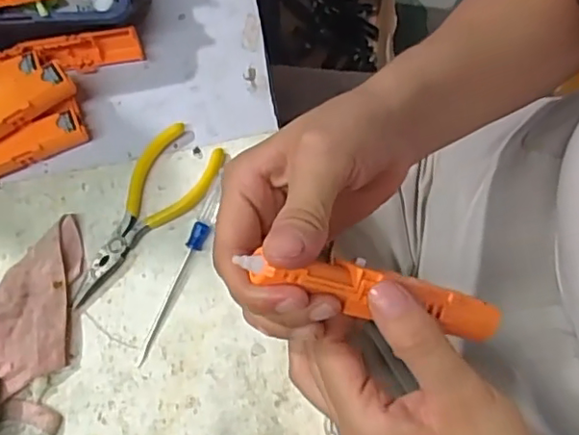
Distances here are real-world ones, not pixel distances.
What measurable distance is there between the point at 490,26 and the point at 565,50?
56 millimetres

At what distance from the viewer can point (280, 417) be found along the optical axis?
33.4 centimetres

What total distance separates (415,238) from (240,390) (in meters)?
0.191

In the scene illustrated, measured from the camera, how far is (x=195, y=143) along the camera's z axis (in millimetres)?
387

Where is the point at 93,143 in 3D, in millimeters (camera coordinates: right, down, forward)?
(-128, -48, 391)

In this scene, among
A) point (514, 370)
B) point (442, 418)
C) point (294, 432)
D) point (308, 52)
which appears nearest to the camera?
point (442, 418)

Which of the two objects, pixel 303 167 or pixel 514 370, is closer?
pixel 303 167

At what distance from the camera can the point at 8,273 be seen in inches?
14.09

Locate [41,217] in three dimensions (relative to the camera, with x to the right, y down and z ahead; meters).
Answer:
(-0.157, 0.000, 0.378)

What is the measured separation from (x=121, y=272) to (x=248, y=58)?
165mm

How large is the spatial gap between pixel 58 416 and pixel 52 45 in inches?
9.13

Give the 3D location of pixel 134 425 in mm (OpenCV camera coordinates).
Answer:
(-88, 118, 338)

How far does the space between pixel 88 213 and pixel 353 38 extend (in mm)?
867

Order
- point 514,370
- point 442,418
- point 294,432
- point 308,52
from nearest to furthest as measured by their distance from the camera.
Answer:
point 442,418 → point 294,432 → point 514,370 → point 308,52

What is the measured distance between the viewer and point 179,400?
340 millimetres

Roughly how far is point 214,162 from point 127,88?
85mm

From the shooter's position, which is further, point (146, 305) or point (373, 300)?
point (146, 305)

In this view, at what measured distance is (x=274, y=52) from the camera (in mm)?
1132

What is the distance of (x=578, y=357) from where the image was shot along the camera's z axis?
1.130 ft

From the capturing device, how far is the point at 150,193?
378mm

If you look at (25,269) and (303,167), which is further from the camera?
(25,269)

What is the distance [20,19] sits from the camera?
0.359 meters

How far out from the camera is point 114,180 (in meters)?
0.383
